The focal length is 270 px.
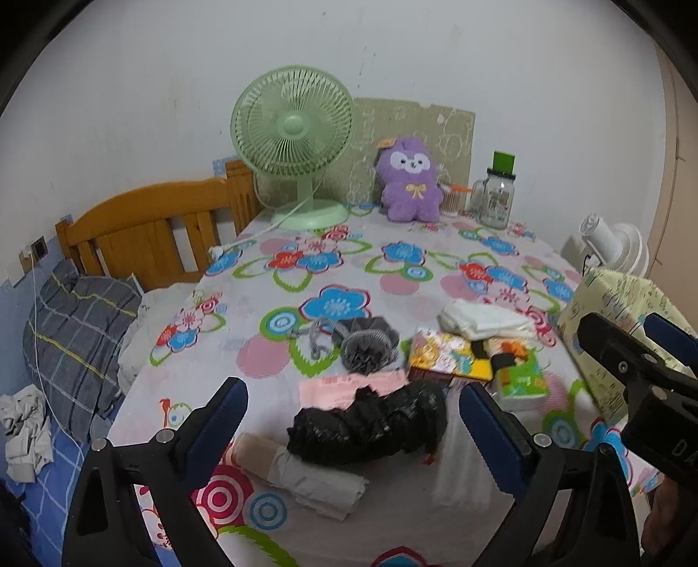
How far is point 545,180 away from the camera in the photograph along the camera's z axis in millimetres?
594

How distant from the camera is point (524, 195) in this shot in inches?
24.83

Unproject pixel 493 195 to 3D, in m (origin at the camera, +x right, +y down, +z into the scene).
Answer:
(0.323, -0.250, 0.517)

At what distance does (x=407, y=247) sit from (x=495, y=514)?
404 mm

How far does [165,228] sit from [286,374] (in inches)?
27.49

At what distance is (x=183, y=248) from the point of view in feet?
2.29

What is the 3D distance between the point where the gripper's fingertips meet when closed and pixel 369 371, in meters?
0.10

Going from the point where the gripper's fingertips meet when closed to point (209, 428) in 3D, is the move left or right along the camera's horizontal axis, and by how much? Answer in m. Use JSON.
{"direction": "left", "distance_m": 0.046}

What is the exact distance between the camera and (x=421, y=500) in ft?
0.47

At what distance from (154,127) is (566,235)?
1.35 m

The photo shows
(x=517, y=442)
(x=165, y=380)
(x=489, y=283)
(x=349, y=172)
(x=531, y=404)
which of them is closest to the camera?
(x=517, y=442)

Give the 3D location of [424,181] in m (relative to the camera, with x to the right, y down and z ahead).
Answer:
(0.155, -0.267, 0.521)

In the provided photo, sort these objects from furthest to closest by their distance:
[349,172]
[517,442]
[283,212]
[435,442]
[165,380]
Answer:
[349,172], [283,212], [165,380], [435,442], [517,442]

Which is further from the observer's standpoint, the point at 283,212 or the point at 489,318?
the point at 283,212

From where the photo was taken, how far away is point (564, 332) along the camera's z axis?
25.2 centimetres

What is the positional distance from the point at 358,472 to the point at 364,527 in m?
0.04

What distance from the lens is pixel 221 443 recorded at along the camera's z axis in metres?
0.08

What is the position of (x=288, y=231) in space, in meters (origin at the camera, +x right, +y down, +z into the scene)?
(-0.126, -0.145, 0.508)

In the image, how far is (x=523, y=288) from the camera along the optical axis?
0.35m

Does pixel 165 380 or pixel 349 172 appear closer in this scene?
pixel 165 380

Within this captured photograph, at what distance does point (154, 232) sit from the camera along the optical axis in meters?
0.63

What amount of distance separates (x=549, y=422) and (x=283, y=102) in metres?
0.55

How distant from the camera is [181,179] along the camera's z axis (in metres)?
0.58

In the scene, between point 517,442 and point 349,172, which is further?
point 349,172

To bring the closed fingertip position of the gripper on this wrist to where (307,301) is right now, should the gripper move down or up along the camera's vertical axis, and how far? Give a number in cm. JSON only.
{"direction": "up", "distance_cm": 3.9}

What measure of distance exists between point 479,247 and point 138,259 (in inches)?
38.44

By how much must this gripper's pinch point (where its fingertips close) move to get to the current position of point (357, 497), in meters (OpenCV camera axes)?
(0.003, 0.085, 0.006)
